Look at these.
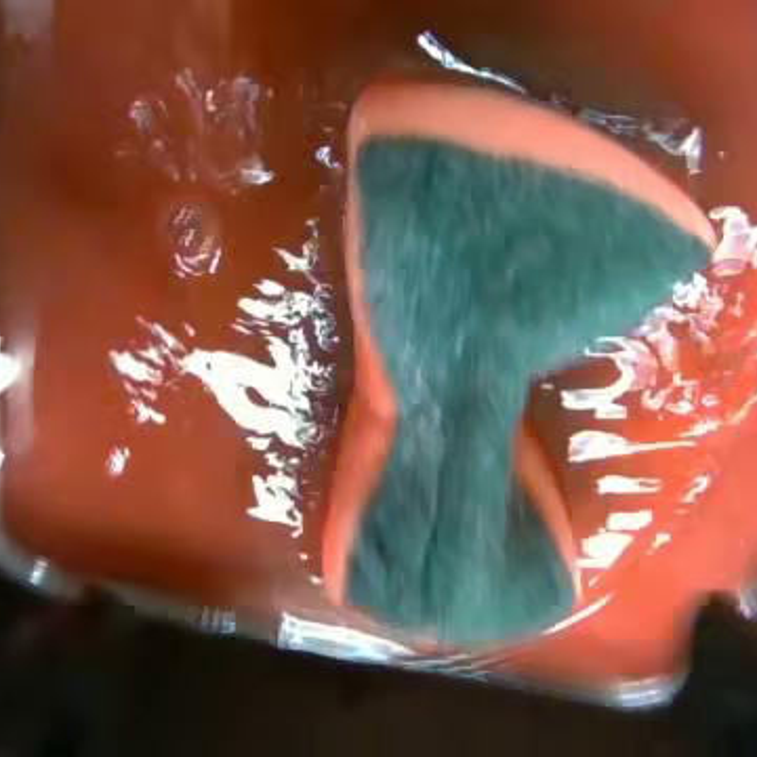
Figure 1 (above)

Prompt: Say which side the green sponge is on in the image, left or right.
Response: right

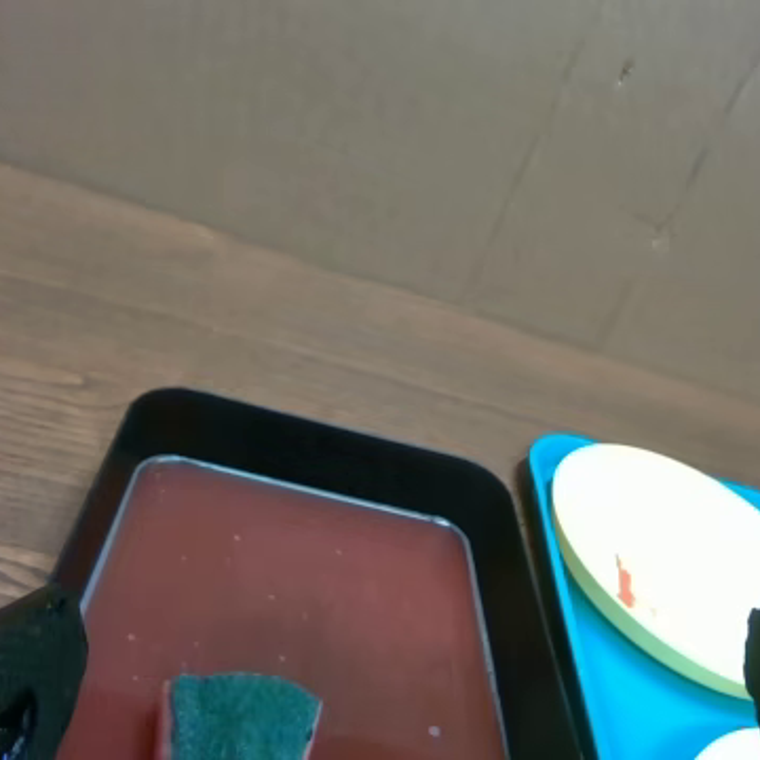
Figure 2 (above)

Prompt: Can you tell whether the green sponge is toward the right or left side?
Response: left

